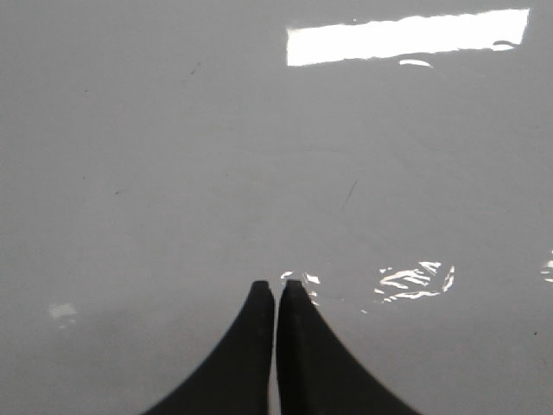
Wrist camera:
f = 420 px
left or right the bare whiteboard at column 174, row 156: Left.
